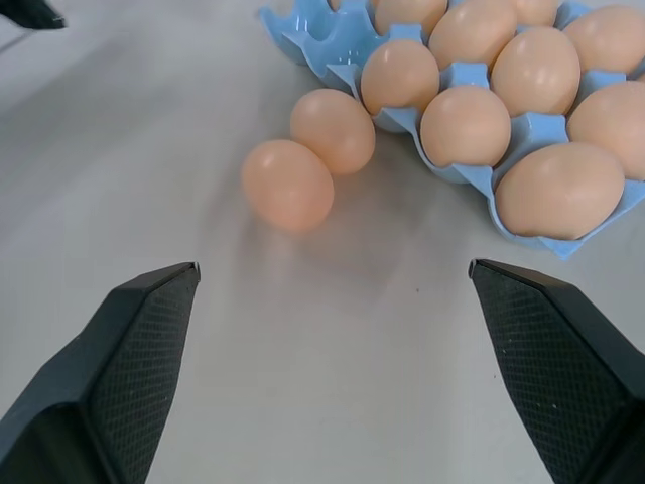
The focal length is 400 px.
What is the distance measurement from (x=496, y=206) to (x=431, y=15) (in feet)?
0.436

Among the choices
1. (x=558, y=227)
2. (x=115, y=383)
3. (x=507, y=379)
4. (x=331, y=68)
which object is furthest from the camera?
(x=331, y=68)

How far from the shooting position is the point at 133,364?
0.065m

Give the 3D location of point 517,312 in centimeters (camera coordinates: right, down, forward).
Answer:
(4.1, 1.4, 8.1)

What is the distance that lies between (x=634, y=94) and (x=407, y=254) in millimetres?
122

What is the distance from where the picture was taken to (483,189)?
169mm

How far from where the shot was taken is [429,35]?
237 millimetres

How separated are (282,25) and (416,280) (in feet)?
0.607

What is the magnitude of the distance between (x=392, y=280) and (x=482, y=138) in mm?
75

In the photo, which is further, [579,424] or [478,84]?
[478,84]

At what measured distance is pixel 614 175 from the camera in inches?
6.17

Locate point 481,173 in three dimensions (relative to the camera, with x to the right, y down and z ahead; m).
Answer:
(0.071, -0.029, 0.172)

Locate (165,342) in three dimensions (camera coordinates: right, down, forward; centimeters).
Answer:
(-3.0, 2.0, 7.9)

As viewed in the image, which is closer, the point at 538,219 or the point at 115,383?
the point at 115,383

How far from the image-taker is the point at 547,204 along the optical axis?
164 millimetres

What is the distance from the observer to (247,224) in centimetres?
20.2

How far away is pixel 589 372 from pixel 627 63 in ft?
0.696

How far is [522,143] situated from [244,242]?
140 mm

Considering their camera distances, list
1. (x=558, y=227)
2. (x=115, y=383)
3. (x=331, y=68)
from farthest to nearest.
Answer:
(x=331, y=68)
(x=558, y=227)
(x=115, y=383)

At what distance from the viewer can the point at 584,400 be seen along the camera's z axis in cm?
6.2

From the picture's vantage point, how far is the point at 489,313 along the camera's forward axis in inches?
3.69

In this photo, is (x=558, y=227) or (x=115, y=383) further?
(x=558, y=227)

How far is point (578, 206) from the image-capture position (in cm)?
16.0
